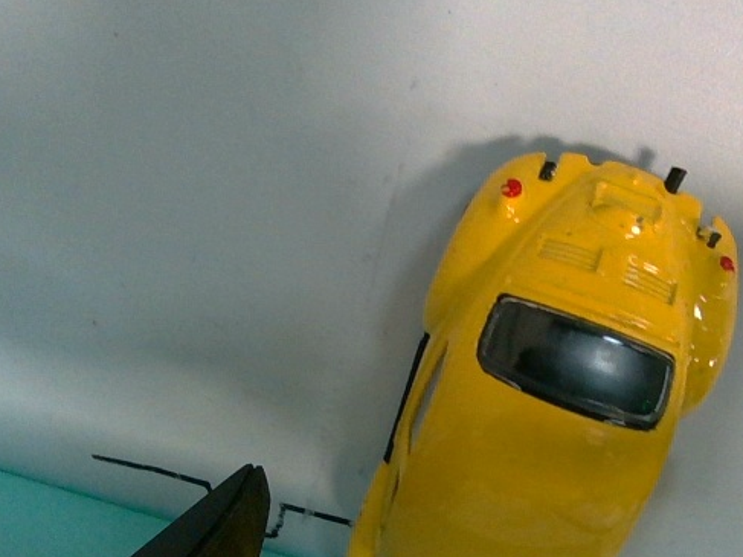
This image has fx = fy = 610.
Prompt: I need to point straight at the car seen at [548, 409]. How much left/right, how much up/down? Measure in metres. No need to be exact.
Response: Right by 0.01 m / up by 0.02 m

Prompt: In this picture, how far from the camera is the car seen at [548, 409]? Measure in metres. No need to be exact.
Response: ~0.08 m

